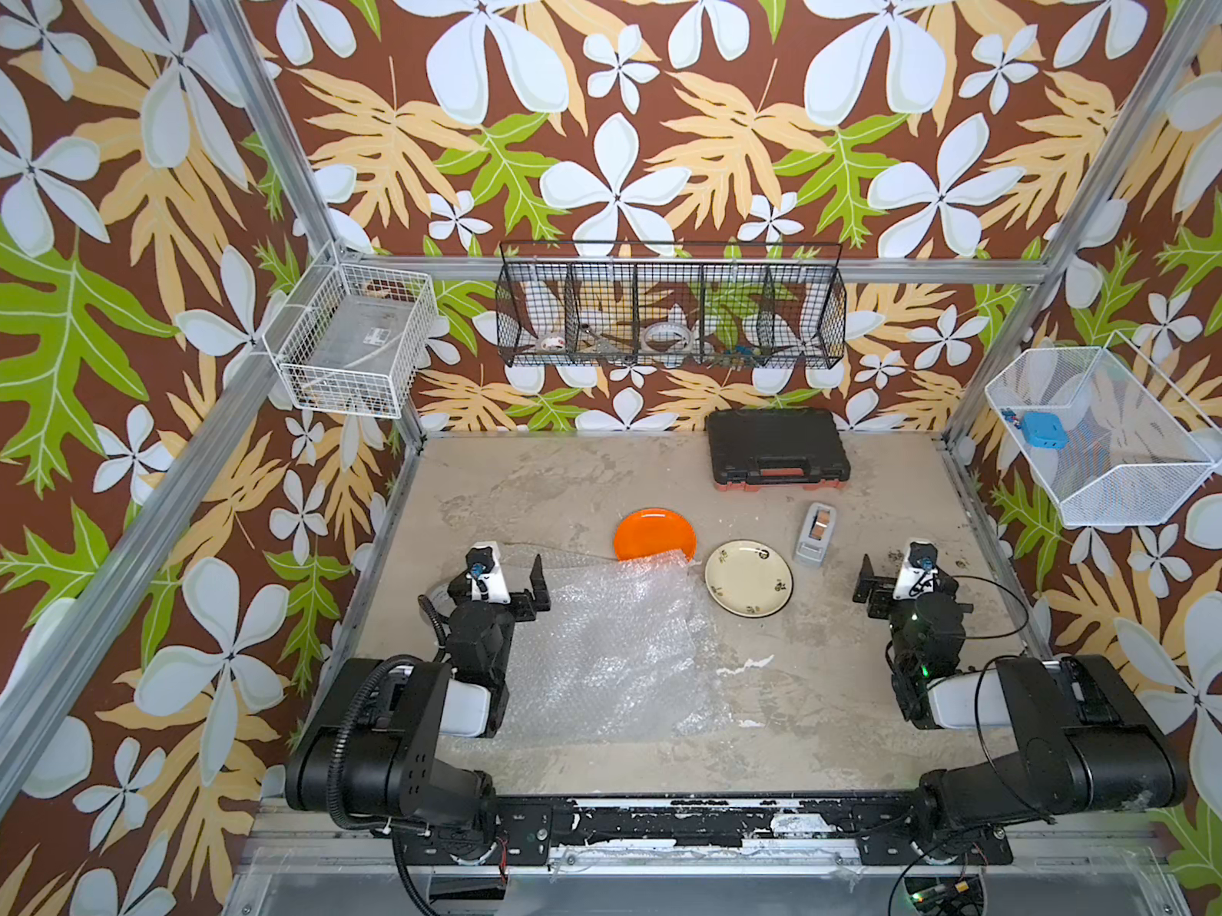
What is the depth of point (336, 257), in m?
0.906
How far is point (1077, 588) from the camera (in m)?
0.903
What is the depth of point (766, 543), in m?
1.031
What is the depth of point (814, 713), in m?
0.861
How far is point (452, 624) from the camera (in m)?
0.694
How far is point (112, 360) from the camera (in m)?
0.555
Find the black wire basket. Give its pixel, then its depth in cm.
(571, 305), 98.2 cm
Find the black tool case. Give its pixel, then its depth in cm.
(750, 448), 117.6 cm
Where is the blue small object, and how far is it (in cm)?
(1047, 429), 87.4 cm
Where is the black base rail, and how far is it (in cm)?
(530, 833), 75.2 cm
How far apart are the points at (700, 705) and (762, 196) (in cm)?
78.3
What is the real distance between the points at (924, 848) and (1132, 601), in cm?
45.1
